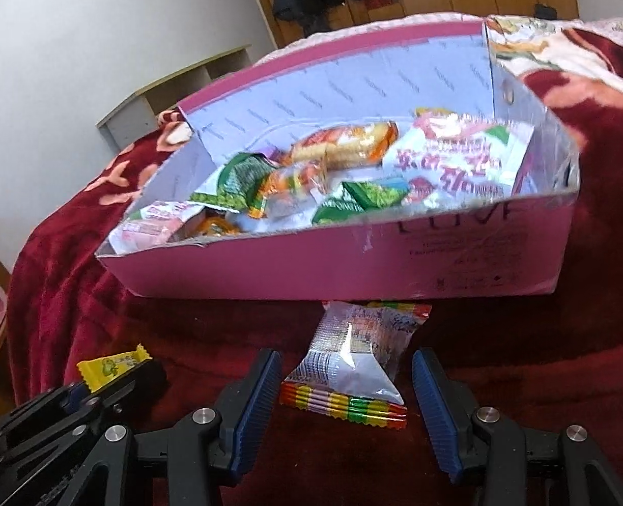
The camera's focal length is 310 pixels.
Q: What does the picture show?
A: A black gripper with blue finger pads is positioned around a shiny packet on a dark red blanket, in front of a pink box of colourful snack packets.
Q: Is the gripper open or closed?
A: It is open.
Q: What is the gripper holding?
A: It doesn't appear to be holding anything yet, though a silvery packet with striped ends lies between its fingers.
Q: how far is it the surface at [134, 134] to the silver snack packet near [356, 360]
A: 1.649 meters
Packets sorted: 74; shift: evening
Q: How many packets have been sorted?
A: 74 packets
